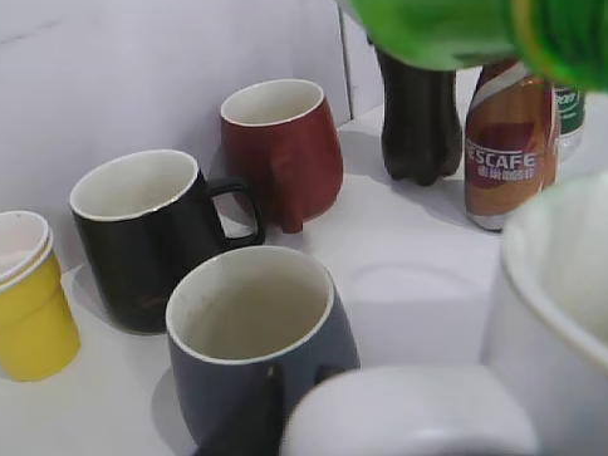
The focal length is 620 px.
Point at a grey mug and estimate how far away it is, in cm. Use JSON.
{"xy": [258, 327], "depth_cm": 32.4}
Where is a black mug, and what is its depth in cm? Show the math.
Pixel: (145, 234)
Edges: (94, 279), (207, 179)
Size in pixels = sqrt((207 - 94)^2 + (279 - 179)^2) = 151 px
Actual size: about 9.5 cm
Distance = focal length * actual size / size in pixels = 620 * 9.5 / 151 = 39.0 cm
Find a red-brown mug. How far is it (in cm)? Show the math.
Pixel: (284, 140)
Edges: (221, 156), (342, 156)
Size in pixels = 342 - 221 = 121 px
Actual size: about 9.1 cm
Distance = focal length * actual size / size in pixels = 620 * 9.1 / 121 = 46.6 cm
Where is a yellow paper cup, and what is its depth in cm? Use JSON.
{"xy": [5, 302], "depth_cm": 33.8}
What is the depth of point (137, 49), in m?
0.443
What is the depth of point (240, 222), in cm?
48.2
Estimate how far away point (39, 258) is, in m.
0.344
